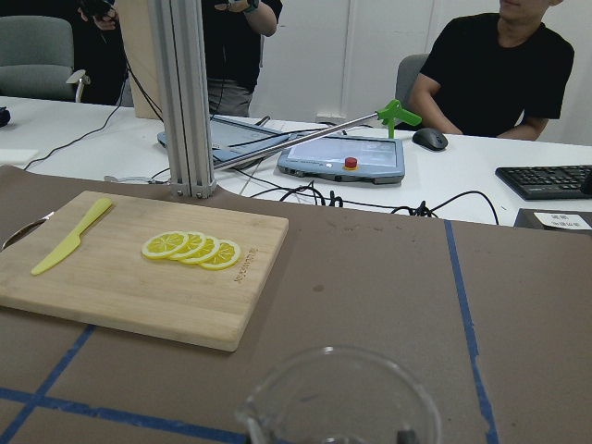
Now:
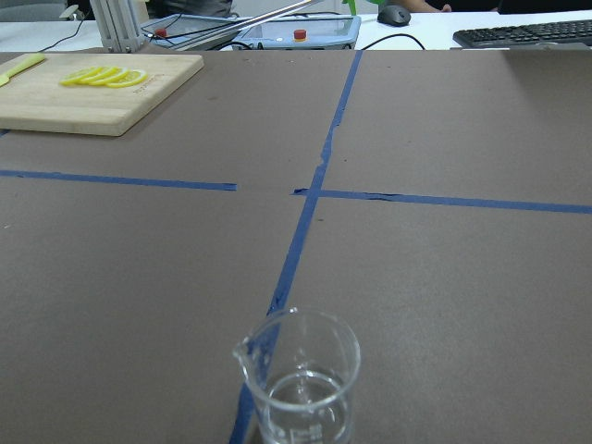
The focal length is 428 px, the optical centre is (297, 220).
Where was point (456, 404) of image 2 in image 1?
out of view
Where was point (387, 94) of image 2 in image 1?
[507, 301]
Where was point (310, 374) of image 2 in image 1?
out of view
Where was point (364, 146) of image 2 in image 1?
[523, 397]
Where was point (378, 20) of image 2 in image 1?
[414, 140]
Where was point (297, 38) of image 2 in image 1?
[348, 166]
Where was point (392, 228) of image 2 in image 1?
out of view
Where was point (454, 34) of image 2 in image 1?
[497, 170]
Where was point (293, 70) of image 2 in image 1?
[390, 248]
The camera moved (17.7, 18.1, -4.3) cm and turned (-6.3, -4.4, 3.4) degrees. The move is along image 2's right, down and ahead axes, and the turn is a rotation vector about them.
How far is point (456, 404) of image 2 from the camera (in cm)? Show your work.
In image 1: out of view, so can't triangulate
Depth by eye ≈ 21.8 cm
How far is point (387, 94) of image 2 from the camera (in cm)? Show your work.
In image 1: (507, 301)
Lens distortion: small
Corrected for the turn = (507, 301) rotated by (6.3, 4.4, -3.4) degrees = (550, 242)
Parallax in x = 550 - 387 = 163 px
Pixels from centre = 550 - 297 = 253 px
Depth = (focal length × move right - pixels from centre × move ahead) / parallax = (428 × 17.7 - 253 × (-4.3)) / 163 = (7575.6 - (-1087.9)) / 163 = 8663.5 / 163 = 53.2 cm
